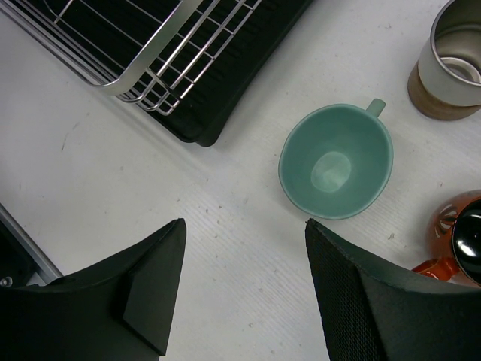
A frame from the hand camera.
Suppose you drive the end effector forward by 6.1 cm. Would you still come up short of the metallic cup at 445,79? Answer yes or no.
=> yes
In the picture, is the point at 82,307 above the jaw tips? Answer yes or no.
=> no
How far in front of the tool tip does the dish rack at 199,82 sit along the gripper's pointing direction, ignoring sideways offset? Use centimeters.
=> 18 cm
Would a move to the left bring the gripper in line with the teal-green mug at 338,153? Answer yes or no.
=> no
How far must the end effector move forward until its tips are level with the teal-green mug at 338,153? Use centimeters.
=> 13 cm
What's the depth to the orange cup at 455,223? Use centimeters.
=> 21 cm
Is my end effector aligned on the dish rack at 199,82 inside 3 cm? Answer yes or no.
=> no
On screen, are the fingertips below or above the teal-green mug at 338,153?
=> below
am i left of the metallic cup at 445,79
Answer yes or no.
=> yes
